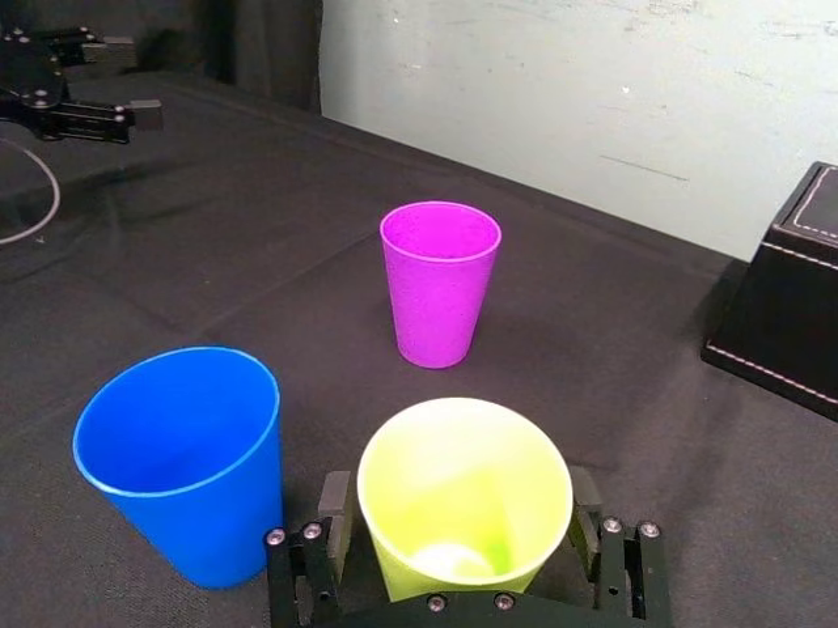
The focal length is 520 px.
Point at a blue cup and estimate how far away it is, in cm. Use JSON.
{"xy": [185, 458], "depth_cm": 21.7}
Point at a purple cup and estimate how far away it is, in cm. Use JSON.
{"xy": [439, 280], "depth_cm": 25.6}
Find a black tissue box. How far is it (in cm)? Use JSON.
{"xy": [786, 301], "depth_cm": 27.2}
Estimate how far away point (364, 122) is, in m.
0.976
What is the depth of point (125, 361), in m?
0.300
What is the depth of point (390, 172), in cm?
52.5
